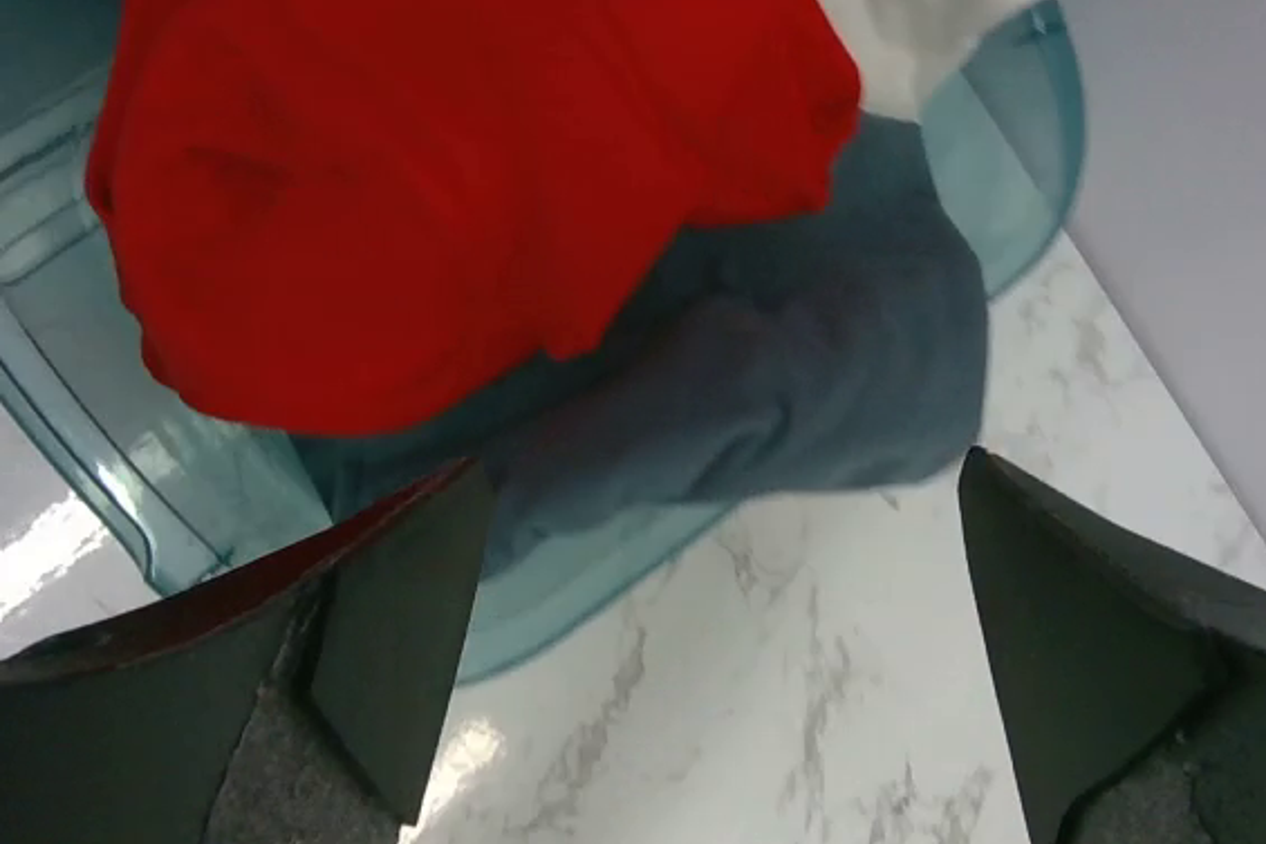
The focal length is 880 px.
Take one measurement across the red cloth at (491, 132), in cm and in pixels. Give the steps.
True span ≈ 22.0 cm
Endpoints: (99, 132), (850, 132)
Apparent span = 850 − 99 = 751 px
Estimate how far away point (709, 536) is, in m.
0.376
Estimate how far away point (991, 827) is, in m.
0.436
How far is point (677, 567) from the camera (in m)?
0.370
